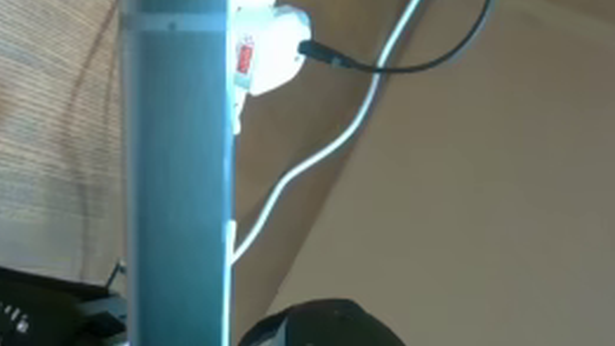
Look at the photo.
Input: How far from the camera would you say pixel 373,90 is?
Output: 0.961m
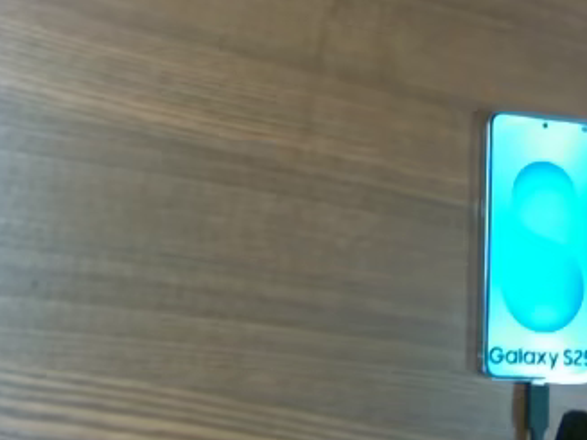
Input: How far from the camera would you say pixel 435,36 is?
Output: 0.331m
